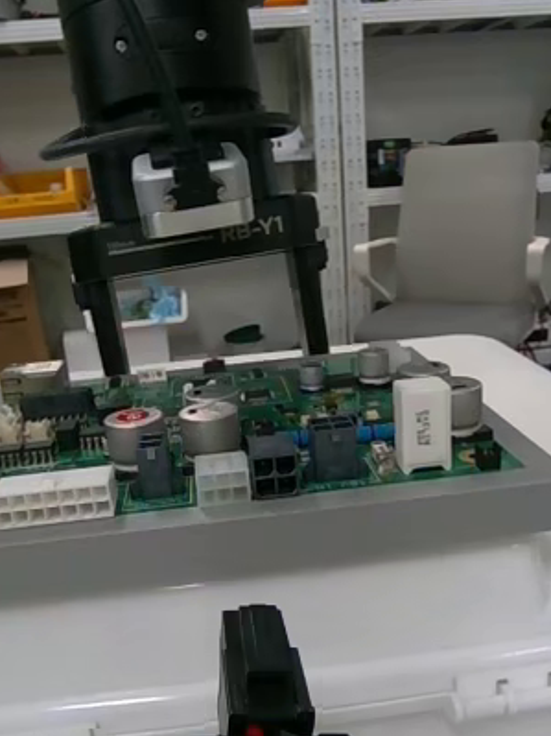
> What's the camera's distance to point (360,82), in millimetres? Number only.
2599
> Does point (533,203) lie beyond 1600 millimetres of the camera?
Yes.
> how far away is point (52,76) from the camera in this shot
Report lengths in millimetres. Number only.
2825
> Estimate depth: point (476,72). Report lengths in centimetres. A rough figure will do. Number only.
305
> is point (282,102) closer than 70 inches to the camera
No.
